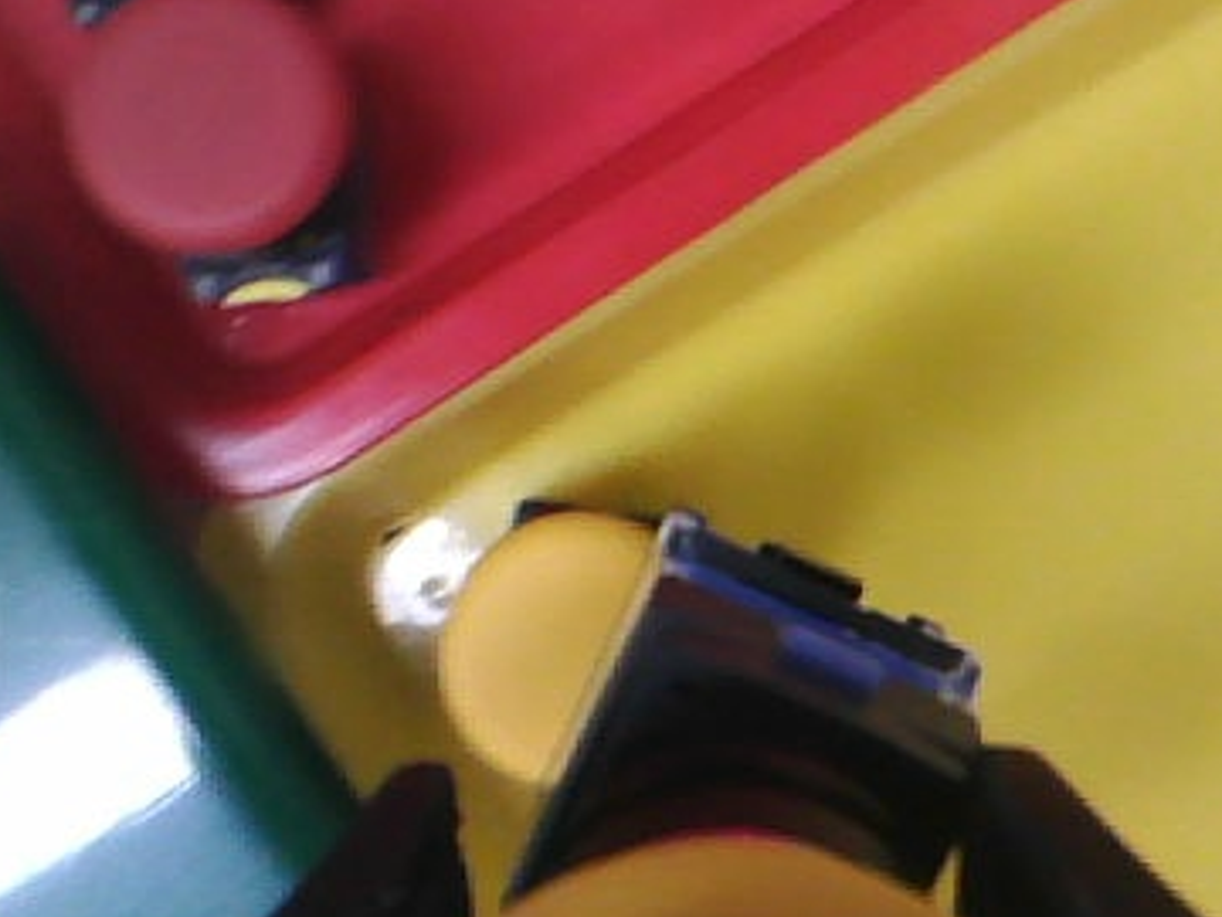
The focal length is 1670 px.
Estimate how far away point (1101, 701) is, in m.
0.32
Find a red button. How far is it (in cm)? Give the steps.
Location: (208, 106)
Endpoints: (108, 217), (307, 18)
Apparent size = √((307 − 108)² + (217 − 18)²) = 281 px
True size ≈ 4.0 cm
Depth = focal length × true size / apparent size = 1670 × 4.0 / 281 = 23.8 cm
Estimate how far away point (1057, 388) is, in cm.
32.4
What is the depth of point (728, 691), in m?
0.12
